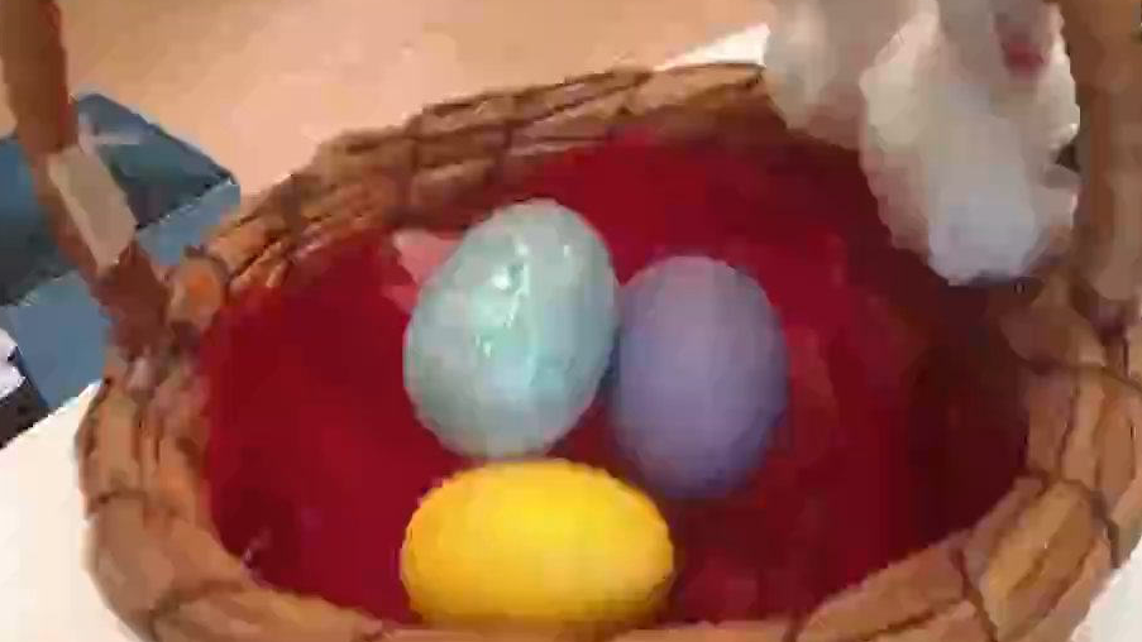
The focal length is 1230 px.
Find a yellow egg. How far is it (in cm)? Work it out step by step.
Pixel: (535, 545)
Endpoints: (403, 536), (674, 555)
Apparent size = √((674 - 403)² + (555 - 536)²) = 272 px
Actual size ≈ 5.2 cm
Distance = focal length × actual size / apparent size = 1230 × 5.2 / 272 = 23.5 cm
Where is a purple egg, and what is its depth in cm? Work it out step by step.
Pixel: (698, 370)
Endpoints: (680, 502), (717, 259)
Apparent size = √((717 - 680)² + (502 - 259)²) = 246 px
Actual size ≈ 5.2 cm
Distance = focal length × actual size / apparent size = 1230 × 5.2 / 246 = 26.0 cm
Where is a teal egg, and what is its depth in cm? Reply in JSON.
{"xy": [511, 327], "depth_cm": 23.7}
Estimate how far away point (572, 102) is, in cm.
34.6
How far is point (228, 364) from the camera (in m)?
0.310
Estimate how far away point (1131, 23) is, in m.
0.197
